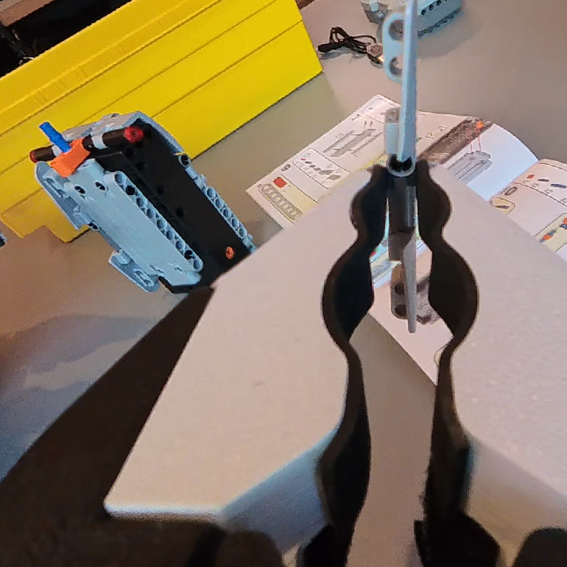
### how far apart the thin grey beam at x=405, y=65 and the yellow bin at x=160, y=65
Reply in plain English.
Roughly 0.397m in a straight line.

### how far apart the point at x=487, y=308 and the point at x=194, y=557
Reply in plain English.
Roughly 0.050m in a straight line.

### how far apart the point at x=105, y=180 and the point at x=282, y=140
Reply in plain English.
Roughly 0.194m in a straight line.

